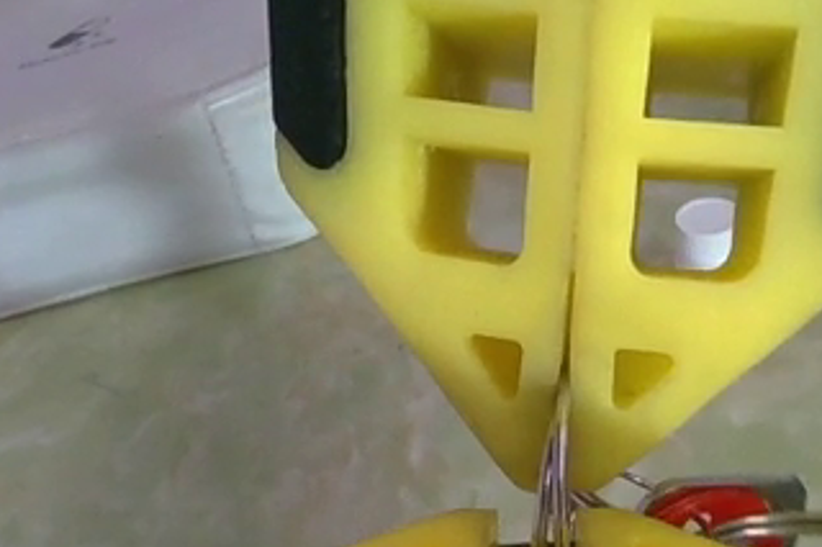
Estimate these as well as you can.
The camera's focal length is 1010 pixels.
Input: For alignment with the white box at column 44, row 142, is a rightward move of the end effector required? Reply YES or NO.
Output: NO.
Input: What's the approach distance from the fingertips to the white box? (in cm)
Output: 33.0 cm.
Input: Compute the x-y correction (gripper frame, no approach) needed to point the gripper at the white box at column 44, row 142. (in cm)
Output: 22.2 cm to the left, 13.3 cm down.
